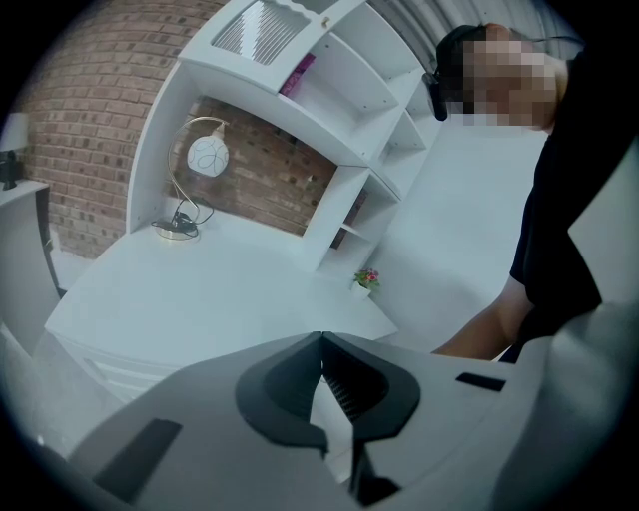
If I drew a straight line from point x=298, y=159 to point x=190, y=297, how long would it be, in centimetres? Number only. 74.0
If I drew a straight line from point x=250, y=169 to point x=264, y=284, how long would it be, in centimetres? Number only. 54.5
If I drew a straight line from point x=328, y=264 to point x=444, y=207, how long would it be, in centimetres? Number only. 74.9
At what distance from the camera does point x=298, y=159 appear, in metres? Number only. 0.684
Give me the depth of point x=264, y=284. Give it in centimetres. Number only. 44.9
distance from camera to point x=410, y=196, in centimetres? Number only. 85.1
